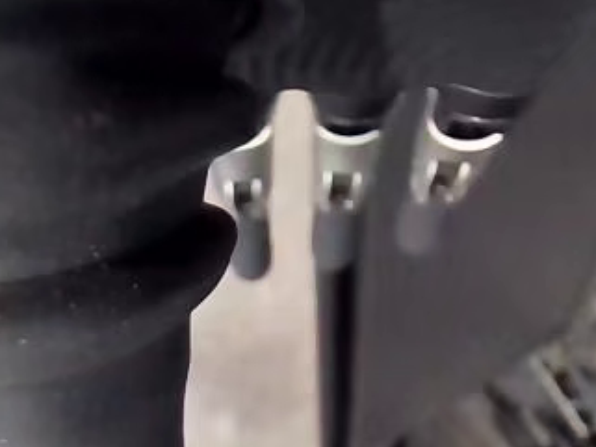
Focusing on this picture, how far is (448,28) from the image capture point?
2.92 inches

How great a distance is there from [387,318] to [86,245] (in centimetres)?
44.3

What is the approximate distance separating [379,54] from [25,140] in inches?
1.87

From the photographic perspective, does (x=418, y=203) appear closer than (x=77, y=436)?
No

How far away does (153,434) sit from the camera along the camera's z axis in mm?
63

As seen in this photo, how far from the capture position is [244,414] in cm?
43.3

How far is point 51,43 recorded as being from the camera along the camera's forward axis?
44 mm

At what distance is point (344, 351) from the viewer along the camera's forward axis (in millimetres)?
467

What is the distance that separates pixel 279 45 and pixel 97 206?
3.2 cm

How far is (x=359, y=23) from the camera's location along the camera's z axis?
0.231ft

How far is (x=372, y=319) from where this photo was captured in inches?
18.33

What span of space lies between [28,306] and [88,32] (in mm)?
23

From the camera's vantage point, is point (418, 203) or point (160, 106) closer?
point (160, 106)

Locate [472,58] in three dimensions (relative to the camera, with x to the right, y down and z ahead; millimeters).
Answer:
(24, -22, 82)

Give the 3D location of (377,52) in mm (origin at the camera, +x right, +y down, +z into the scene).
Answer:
(10, -21, 76)

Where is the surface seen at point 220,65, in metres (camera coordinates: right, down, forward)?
(-0.008, -0.015, 0.058)

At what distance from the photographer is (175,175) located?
2.13 inches

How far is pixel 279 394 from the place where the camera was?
446 millimetres

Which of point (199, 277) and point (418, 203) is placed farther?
point (418, 203)

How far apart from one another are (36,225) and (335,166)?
0.354 feet
